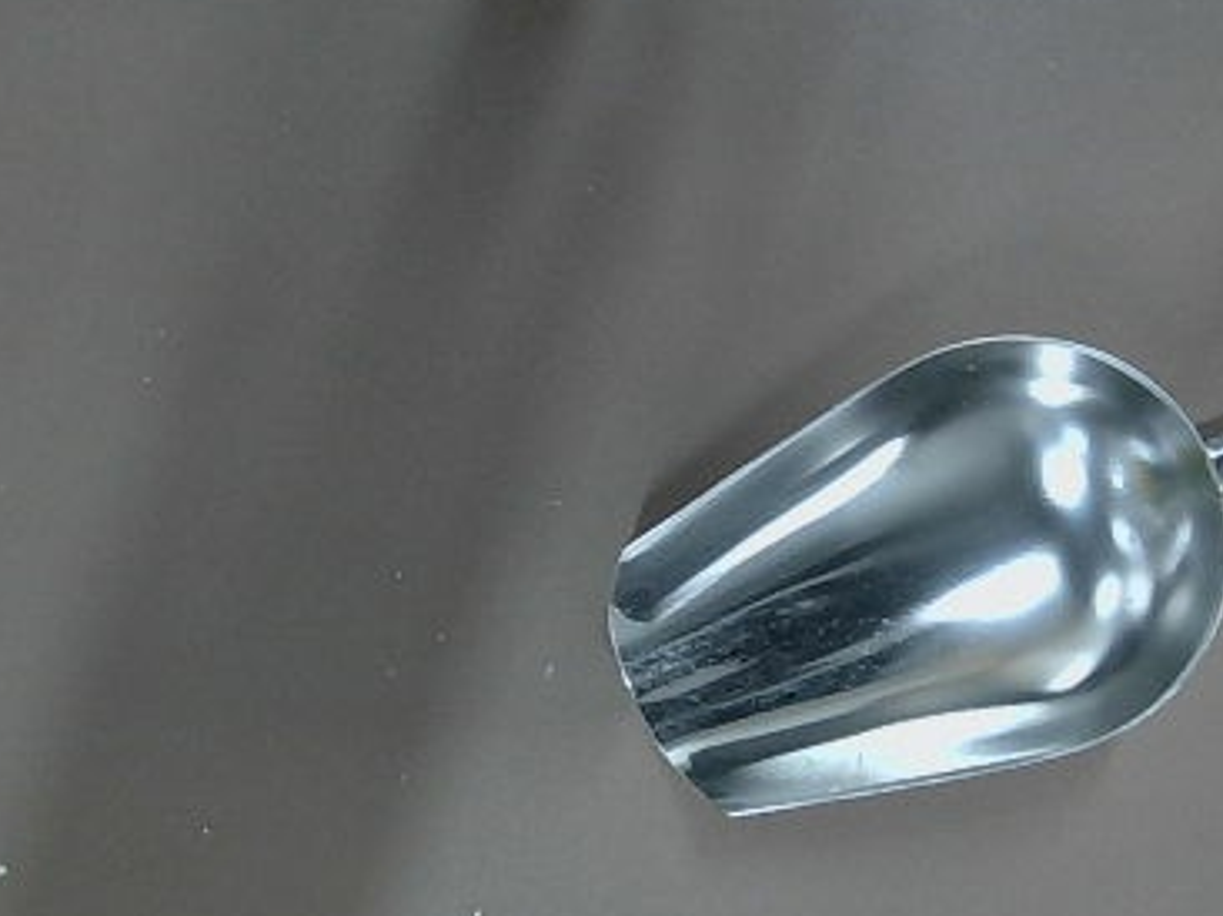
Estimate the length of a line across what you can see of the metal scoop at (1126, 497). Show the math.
True size ≈ 8.0 cm
Edges: (1048, 340), (1202, 648)
Size in pixels = √((1202 - 1048)² + (648 - 340)²) = 344 px
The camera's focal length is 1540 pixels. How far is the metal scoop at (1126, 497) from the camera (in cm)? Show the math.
Depth = focal length × true size / size in pixels = 1540 × 8.0 / 344 = 35.8 cm
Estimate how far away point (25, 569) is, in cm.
38.0
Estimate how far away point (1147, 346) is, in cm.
39.3
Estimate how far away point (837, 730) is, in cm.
37.2
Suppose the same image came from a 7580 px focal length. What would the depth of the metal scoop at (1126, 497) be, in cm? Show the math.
Depth = focal length × true size / size in pixels = 7580 × 8.0 / 344 = 176.3 cm
